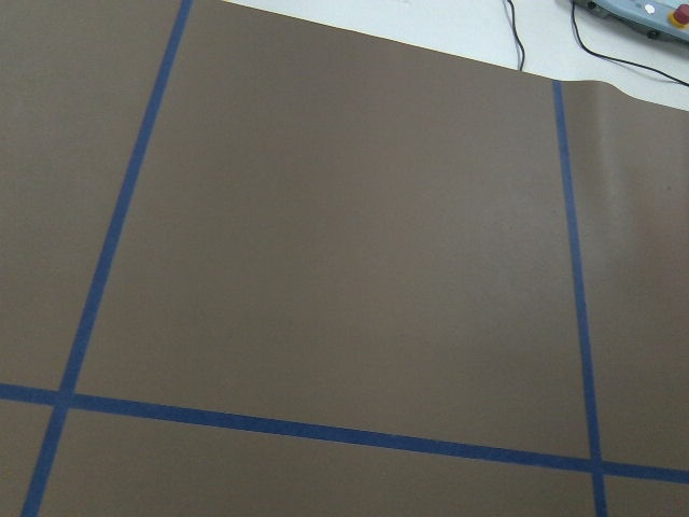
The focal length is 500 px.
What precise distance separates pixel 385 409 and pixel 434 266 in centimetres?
13.0

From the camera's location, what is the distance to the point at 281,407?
14.42 inches

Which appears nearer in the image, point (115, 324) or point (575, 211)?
point (115, 324)

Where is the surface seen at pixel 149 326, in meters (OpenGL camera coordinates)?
(-0.145, -0.048, -0.370)

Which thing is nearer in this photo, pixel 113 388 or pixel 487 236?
pixel 113 388

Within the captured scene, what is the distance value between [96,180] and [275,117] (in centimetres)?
16.2

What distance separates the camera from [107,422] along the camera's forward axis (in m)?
0.341

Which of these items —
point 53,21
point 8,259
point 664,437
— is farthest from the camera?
point 53,21

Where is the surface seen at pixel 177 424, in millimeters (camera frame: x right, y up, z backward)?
(-117, -114, -349)

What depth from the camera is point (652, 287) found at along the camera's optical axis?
1.549ft

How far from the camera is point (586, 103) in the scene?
549 millimetres

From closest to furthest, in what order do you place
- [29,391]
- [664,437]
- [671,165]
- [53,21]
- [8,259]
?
[29,391] → [8,259] → [664,437] → [53,21] → [671,165]

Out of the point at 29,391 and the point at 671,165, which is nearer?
the point at 29,391

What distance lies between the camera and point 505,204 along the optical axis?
0.475 m

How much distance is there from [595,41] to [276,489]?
77.8 cm

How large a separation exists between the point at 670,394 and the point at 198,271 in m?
0.412

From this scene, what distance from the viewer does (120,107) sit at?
17.07 inches

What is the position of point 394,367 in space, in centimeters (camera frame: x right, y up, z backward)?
(3.9, -8.4, -39.4)

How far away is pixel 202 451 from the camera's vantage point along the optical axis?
0.345 metres

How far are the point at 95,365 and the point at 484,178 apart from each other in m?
0.370

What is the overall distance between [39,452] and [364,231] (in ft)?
0.939

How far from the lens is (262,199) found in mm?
426

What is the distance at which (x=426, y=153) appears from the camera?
480 mm
